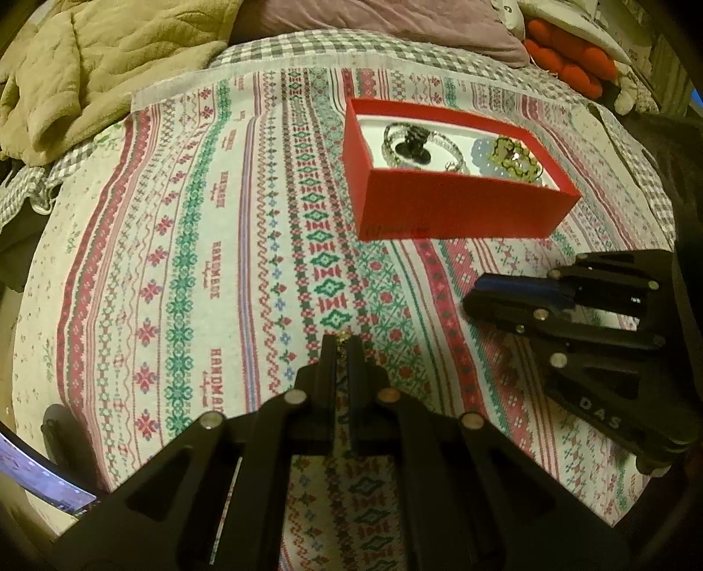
the point at (327,369) observed depth - 0.093 m
3D distance between the point at (535,290) and the point at (327,369) - 0.106 m
the point at (328,70)/the point at (535,290) farther from lens - The point at (328,70)
depth to the point at (154,399) - 0.114 m
the point at (133,291) vs the point at (547,148) nearer camera - The point at (133,291)
the point at (389,153) observed depth - 0.160 m
